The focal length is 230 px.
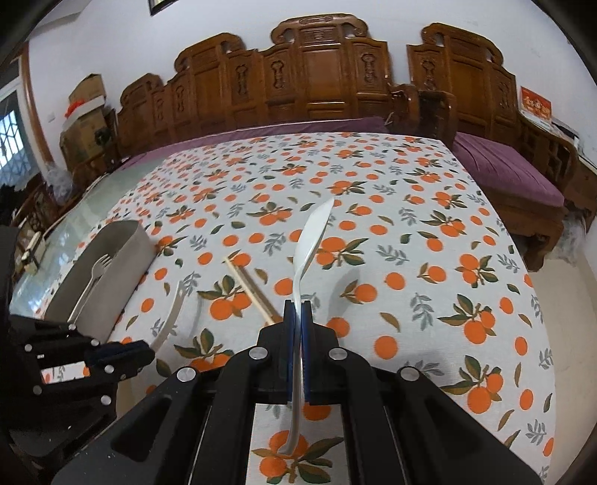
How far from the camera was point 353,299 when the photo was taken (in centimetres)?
20.7

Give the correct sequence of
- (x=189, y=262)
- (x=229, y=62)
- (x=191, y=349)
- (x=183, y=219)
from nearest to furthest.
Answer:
1. (x=191, y=349)
2. (x=189, y=262)
3. (x=183, y=219)
4. (x=229, y=62)

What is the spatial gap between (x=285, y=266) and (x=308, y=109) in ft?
3.651

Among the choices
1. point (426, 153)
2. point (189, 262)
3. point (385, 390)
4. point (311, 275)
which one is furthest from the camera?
point (426, 153)

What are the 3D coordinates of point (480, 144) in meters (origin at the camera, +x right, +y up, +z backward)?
(0.823, 0.479, -0.697)

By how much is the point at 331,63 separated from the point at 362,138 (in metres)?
0.794

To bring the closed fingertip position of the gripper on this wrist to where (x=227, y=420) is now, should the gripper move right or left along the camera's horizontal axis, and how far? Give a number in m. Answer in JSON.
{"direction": "left", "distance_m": 0.020}

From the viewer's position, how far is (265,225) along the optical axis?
11.87 inches

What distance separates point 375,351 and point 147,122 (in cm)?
197.9

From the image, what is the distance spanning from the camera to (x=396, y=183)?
0.337 m

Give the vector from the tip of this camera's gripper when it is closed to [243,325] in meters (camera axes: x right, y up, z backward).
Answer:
(-0.051, -0.031, -0.073)

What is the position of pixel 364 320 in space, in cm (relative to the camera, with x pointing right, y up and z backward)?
(5.9, -6.0, -18.9)

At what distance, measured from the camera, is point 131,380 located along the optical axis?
162 mm

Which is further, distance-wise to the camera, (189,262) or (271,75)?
(271,75)

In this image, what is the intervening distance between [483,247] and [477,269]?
0.045 m

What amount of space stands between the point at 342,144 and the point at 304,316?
475mm

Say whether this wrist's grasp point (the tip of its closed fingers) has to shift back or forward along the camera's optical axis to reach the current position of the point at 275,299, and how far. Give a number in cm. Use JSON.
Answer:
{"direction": "forward", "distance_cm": 8.9}

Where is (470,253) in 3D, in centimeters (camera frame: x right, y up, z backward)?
(20.7, -0.3, -21.7)

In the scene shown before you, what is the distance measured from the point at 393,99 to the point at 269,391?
1.068m

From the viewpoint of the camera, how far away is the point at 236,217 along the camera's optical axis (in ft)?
1.068

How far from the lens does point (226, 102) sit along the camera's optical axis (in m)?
1.119

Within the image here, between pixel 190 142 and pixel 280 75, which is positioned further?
pixel 190 142

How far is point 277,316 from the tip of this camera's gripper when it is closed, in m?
0.081

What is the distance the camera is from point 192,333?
0.200 m

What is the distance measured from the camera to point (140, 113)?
49.24 inches

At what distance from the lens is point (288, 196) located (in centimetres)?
34.4
